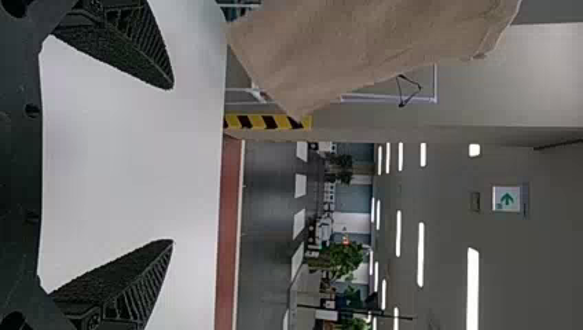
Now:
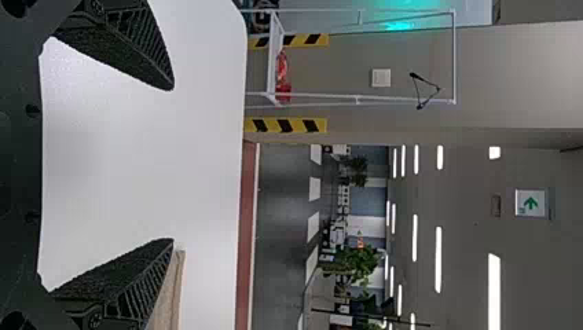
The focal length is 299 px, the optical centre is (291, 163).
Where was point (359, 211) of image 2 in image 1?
[345, 207]
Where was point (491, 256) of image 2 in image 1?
[470, 250]
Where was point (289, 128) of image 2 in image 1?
[274, 125]
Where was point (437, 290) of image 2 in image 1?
[420, 285]
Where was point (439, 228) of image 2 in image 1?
[421, 224]
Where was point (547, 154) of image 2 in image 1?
[523, 152]
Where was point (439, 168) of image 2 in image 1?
[422, 165]
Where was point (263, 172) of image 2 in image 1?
[248, 169]
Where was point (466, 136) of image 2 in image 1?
[447, 134]
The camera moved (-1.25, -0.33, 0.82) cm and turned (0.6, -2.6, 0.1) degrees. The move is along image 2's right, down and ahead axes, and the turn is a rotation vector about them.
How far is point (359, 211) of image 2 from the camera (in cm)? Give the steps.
Match in image 1: (345, 207)
Lens distortion: small
With the camera's turn undone = (345, 207) rotated by (-0.6, 2.6, -0.1) degrees = (359, 211)
Parallax in x = 359 - 359 = 0 px, too small to triangulate
Depth by eye ~ 1223.5 cm
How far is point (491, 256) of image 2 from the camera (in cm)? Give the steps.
Match in image 1: (470, 250)
Lens distortion: small
With the camera's turn undone = (470, 250) rotated by (-0.6, 2.6, -0.1) degrees = (490, 256)
Parallax in x = 490 - 491 = -1 px, too small to triangulate
Depth by eye ~ 362.0 cm
